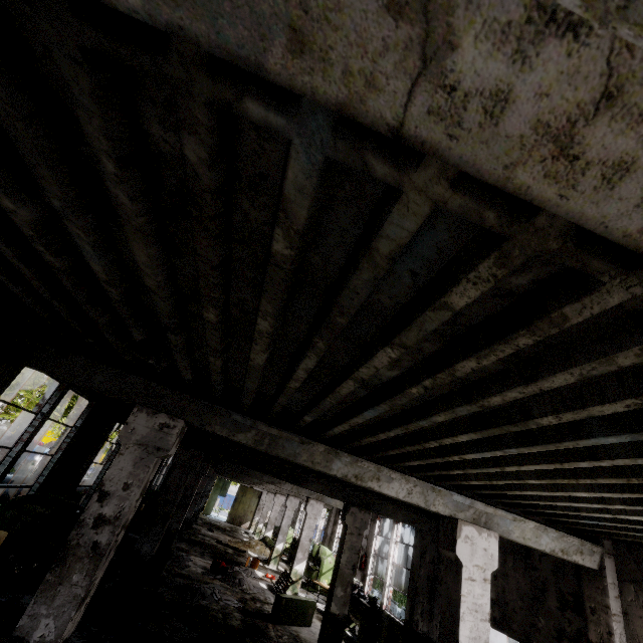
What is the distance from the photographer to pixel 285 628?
10.5m

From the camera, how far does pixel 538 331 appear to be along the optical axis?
1896 millimetres

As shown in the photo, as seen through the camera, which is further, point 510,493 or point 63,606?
point 510,493

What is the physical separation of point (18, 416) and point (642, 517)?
16543mm

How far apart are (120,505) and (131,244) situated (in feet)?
14.0

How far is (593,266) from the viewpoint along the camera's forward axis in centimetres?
144

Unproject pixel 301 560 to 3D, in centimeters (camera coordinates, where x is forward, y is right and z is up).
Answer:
(1496, -91, -1110)

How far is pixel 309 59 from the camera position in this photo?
0.61 meters

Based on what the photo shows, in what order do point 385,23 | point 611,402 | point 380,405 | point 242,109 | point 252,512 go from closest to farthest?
point 385,23 → point 242,109 → point 611,402 → point 380,405 → point 252,512

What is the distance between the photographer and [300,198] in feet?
5.21

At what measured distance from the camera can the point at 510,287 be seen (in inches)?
74.8

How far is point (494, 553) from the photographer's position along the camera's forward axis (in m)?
5.76

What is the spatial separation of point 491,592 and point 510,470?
270 inches

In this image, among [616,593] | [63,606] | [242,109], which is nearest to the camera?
[242,109]

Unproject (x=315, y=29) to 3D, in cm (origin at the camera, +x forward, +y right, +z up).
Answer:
(57, -1, 51)

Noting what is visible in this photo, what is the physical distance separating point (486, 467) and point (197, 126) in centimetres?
525

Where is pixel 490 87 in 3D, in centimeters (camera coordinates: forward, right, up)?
(56, 30, 41)

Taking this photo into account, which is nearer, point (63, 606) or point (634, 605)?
point (63, 606)

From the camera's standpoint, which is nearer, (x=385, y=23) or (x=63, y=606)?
(x=385, y=23)

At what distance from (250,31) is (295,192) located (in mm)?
974

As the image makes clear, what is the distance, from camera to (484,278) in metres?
1.68

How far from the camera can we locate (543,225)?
1347mm

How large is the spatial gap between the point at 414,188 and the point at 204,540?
25.6m
